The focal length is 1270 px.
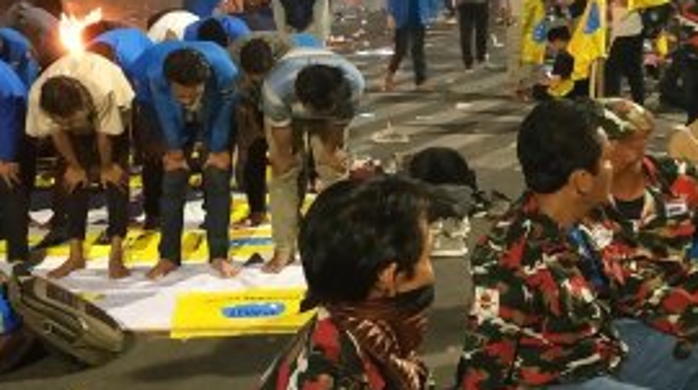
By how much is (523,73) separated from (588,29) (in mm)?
3762

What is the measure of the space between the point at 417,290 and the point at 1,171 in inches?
207

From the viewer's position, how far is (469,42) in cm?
1728

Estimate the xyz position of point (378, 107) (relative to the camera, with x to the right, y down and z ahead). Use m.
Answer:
(0.33, -0.98, 14.09)

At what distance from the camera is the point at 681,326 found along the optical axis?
4362 mm

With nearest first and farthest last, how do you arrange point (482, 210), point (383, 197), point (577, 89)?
point (383, 197) → point (482, 210) → point (577, 89)

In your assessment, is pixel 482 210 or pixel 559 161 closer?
pixel 559 161

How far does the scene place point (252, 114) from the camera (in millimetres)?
8057

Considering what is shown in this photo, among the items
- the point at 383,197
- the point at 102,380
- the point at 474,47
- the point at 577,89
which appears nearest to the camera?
the point at 383,197

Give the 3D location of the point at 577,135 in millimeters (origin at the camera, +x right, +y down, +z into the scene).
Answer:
(686, -179, 3837)

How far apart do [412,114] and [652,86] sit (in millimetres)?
3403

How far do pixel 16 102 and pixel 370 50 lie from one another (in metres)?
12.7

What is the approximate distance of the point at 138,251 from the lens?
8311 mm

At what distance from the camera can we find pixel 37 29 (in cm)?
1027

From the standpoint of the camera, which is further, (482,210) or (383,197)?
(482,210)

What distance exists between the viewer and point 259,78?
7732mm

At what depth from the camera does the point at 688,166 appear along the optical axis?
4.69 m

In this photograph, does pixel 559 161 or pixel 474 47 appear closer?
pixel 559 161

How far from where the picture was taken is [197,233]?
8709mm

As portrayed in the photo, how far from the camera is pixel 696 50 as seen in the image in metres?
8.11

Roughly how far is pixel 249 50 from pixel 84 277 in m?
1.73

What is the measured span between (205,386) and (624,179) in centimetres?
245

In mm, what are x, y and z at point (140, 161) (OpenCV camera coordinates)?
(-1405, -227, 8478)
